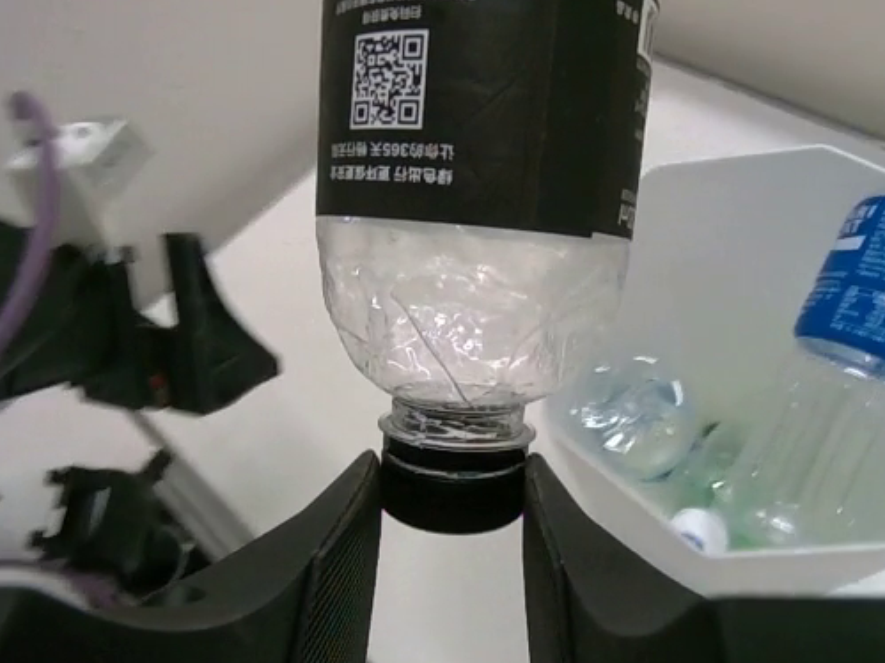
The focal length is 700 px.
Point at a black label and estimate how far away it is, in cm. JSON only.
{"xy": [479, 98], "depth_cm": 10.5}
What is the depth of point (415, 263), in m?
0.115
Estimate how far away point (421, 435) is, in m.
0.129
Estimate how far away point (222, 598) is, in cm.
7.5
